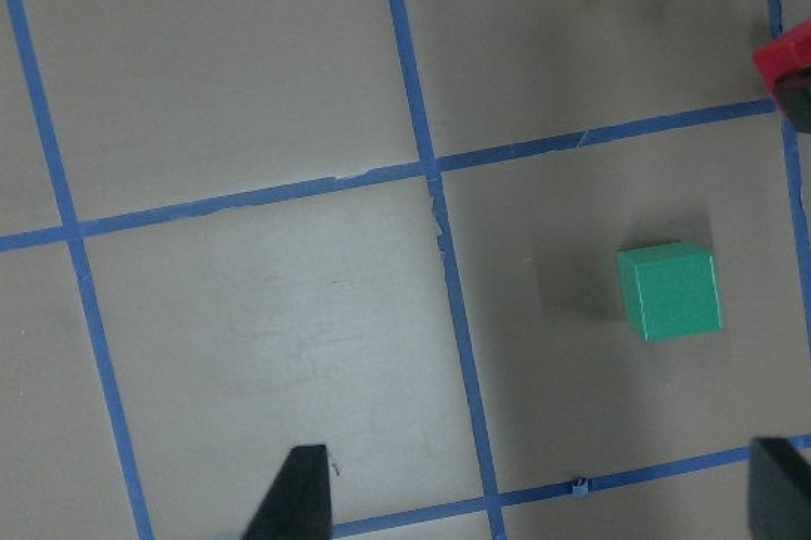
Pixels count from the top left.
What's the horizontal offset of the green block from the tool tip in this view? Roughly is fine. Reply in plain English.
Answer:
101 mm to the right or so.
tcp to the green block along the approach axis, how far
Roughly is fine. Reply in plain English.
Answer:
258 mm from the fingertips.
